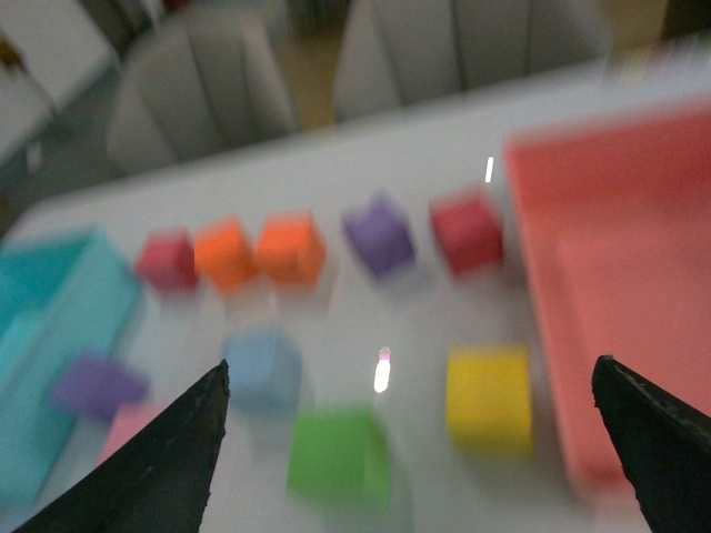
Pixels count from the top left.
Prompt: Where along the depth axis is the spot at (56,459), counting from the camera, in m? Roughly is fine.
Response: 0.48 meters

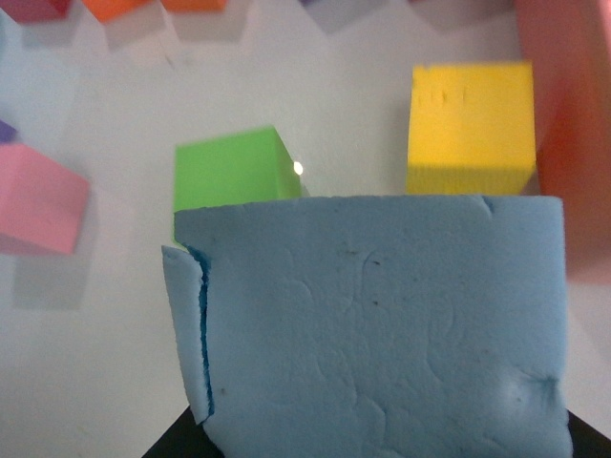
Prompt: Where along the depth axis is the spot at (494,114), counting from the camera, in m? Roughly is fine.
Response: 0.19 meters

